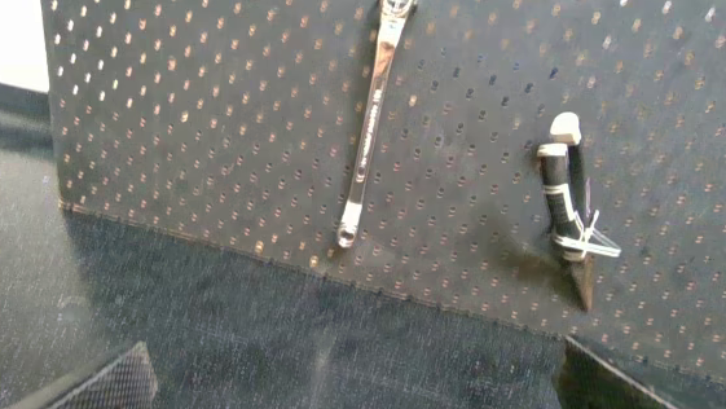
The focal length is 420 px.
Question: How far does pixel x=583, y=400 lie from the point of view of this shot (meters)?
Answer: 0.084 meters

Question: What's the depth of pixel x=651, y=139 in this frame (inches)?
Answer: 11.9 inches

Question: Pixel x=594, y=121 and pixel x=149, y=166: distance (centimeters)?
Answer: 36.3 centimeters

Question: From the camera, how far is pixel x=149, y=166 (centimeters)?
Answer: 36.9 centimeters

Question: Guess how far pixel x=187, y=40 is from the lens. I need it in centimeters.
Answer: 32.5 centimeters

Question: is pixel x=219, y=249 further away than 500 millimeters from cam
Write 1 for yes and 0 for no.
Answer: 0

